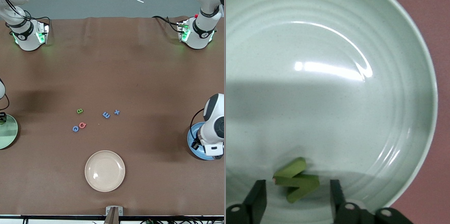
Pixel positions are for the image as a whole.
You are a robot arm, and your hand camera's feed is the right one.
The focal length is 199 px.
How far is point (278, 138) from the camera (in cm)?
16.1
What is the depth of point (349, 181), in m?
0.163
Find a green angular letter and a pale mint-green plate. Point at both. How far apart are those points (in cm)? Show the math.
Green angular letter: at (297, 179), depth ≈ 16.0 cm
Pale mint-green plate: at (299, 96), depth ≈ 15.6 cm
Difference across the image ≈ 6.7 cm
Depth difference = 16.0 − 15.6 = 0.4 cm
Distance = √(difference across the image² + depth difference²) = √(6.7² + 0.4²) = 6.7 cm
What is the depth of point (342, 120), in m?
0.160
